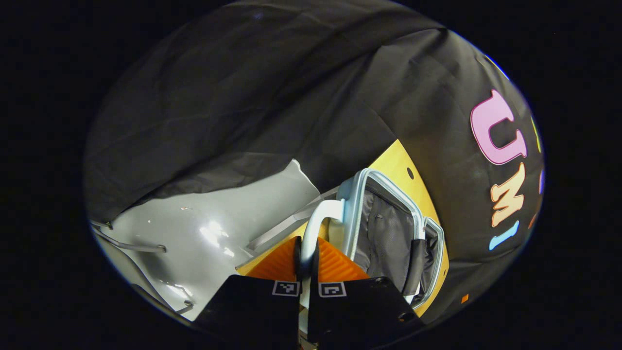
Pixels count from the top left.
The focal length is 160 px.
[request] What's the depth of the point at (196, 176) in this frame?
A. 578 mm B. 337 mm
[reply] A.
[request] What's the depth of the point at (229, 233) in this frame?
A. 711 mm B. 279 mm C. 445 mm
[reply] A.
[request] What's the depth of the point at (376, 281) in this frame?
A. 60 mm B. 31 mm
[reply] A.
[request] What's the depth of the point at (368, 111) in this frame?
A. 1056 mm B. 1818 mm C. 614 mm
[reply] C.
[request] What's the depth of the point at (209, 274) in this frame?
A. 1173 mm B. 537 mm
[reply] B.
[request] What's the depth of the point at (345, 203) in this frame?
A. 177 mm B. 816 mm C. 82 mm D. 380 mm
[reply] A.
